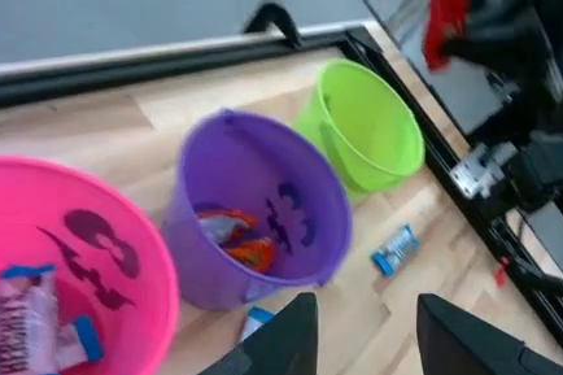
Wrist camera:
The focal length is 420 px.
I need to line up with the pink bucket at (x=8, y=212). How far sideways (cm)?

19.9 cm to the left

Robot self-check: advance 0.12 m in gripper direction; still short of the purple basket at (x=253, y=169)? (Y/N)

Y

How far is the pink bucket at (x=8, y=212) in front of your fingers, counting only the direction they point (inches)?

5.3 in

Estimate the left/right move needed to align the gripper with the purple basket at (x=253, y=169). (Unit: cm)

8.2 cm to the left

